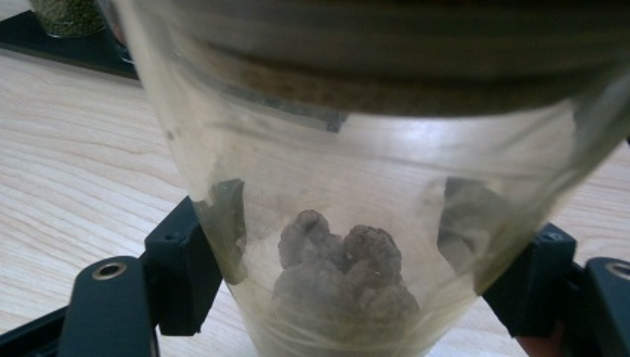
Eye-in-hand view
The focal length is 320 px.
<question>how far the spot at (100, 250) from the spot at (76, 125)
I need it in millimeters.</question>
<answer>126</answer>
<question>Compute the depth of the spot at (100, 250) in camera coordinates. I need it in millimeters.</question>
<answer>174</answer>
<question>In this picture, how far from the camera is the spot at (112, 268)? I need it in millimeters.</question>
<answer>64</answer>
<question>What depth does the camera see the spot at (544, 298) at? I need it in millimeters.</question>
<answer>71</answer>
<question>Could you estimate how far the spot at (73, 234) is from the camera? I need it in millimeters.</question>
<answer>181</answer>
